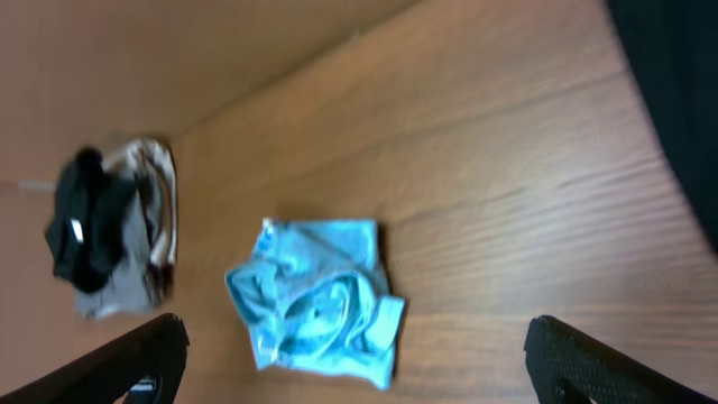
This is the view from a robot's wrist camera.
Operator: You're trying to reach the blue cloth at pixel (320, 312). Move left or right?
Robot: I'm going with left.
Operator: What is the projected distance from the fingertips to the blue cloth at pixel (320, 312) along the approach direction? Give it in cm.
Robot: Something like 26.8 centimeters.
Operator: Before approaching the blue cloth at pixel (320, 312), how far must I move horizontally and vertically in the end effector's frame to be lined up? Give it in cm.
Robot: The gripper should go 4.4 centimeters left and 23.1 centimeters down.
